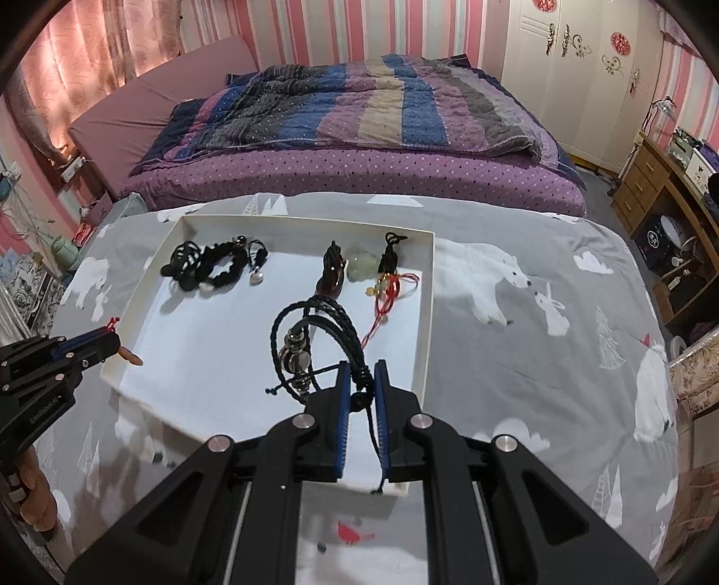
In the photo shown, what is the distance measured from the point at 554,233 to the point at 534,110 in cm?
215.2

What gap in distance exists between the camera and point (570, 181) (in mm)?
775

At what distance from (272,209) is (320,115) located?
911 mm

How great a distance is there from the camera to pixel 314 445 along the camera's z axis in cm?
6.8

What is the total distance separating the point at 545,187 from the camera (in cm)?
78.3

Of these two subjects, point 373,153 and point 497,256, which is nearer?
point 497,256

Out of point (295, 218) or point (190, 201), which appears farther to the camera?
point (190, 201)

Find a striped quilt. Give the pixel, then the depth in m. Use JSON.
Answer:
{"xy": [360, 104], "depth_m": 1.037}

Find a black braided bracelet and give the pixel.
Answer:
(315,333)

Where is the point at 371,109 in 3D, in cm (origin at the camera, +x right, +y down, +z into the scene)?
(4.7, -78.9, 98.7)

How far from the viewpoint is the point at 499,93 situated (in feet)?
3.928

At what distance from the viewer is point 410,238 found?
0.898ft

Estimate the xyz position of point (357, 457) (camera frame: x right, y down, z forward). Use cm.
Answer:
(-0.2, 12.9, 19.4)

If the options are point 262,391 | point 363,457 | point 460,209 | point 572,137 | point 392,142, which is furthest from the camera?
point 572,137

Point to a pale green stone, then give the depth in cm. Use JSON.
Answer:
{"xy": [362, 261], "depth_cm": 28.1}

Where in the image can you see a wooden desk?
[656,180]

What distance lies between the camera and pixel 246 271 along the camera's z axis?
0.962 ft

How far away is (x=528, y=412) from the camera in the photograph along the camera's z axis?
20.1 cm

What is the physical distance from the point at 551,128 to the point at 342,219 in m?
2.426

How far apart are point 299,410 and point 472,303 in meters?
0.191

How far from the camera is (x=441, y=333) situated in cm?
24.8

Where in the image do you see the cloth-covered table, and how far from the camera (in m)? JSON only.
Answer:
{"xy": [517, 360], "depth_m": 0.227}
